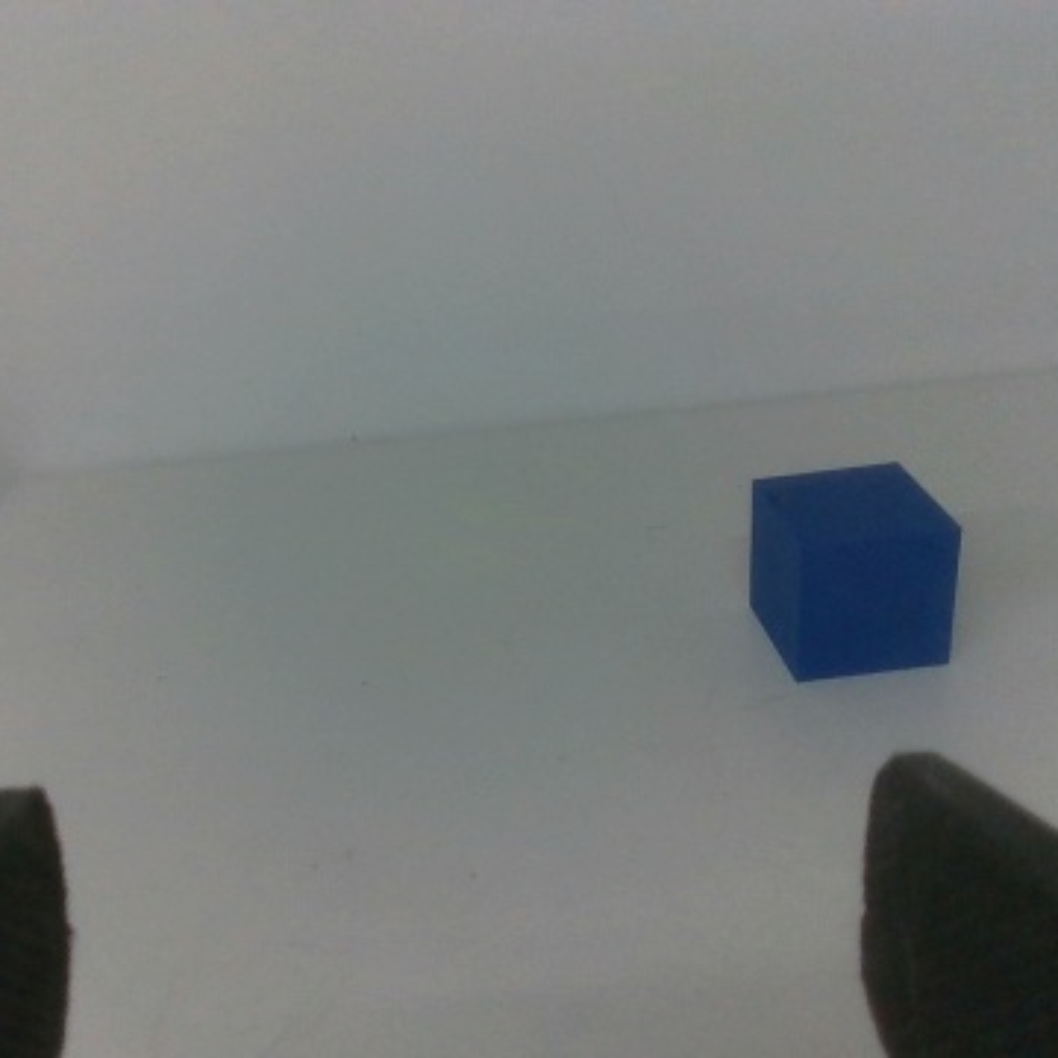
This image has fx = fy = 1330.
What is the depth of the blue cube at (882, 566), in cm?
45.2
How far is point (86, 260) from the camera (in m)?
0.611
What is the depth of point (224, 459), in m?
0.660
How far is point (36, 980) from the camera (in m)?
0.111
